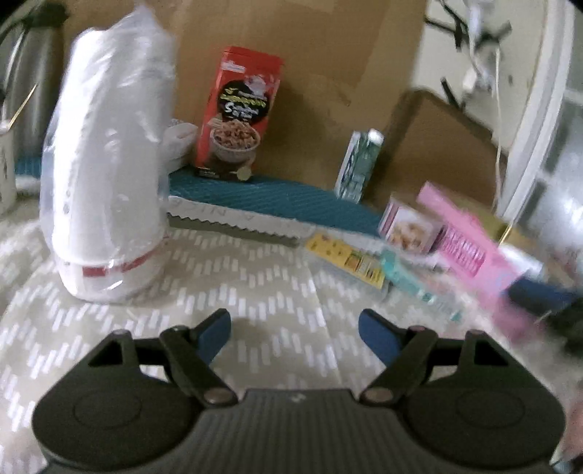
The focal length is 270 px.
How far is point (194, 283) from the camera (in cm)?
17.6
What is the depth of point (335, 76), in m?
0.398
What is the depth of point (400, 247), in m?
0.329
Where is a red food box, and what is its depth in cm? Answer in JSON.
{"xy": [237, 113], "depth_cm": 31.4}
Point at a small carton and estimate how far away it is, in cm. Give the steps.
Position in the image: (359, 166)
Endpoints: (343, 159), (373, 169)
Apparent span = √((373 − 343)² + (169 − 159)²) = 32 px
Actual span ≈ 5.4 cm
Distance = focal length × actual span / apparent span = 270 × 5.4 / 32 = 45.6 cm
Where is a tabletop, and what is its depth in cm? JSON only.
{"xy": [255, 306], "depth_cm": 17.7}
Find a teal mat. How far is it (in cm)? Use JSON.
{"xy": [277, 197], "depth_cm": 35.2}
